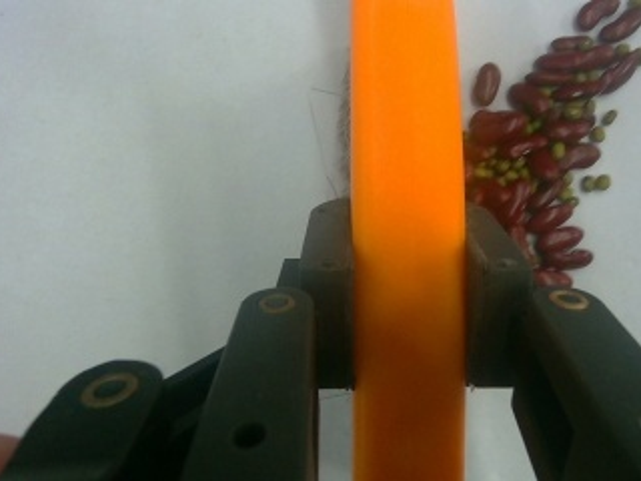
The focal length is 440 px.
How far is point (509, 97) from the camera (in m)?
0.150
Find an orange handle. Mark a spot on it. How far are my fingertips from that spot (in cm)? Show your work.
Where the fingertips would meet: at (398, 265), depth ≈ 11.2 cm
Orange handle: at (403, 79), depth ≈ 7.5 cm
Ahead = object depth - fingertip depth = 7.5 - 11.2 = -3.7 cm
Right of the fingertips ≈ -0.2 cm
Down from the fingertips ≈ -3.4 cm
Distance = √(ahead² + right² + down²) = √((-3.7)² + (-0.2)² + (-3.4)²) = 5.0 cm
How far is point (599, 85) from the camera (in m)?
0.147
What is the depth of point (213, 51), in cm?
15.9
